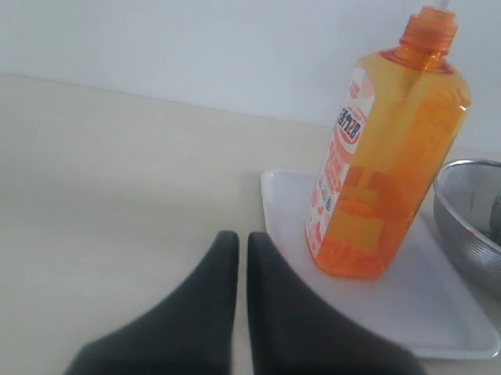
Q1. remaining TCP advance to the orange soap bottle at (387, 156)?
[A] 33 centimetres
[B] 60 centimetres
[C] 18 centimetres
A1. C

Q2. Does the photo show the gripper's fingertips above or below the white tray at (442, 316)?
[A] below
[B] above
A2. B

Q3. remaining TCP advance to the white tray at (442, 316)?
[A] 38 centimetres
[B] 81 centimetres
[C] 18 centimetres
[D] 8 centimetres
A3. C

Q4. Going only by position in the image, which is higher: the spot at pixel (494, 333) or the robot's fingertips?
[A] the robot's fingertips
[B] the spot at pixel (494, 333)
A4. A

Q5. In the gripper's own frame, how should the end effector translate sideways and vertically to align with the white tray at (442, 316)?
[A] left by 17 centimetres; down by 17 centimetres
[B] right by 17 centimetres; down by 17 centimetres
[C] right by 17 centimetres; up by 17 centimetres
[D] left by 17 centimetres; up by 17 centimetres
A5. B

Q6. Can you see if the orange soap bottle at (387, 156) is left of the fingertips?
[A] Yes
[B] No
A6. B

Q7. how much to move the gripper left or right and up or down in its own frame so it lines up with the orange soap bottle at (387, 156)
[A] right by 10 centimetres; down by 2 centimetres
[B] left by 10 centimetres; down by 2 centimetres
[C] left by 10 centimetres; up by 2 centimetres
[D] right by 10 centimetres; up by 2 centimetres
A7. A

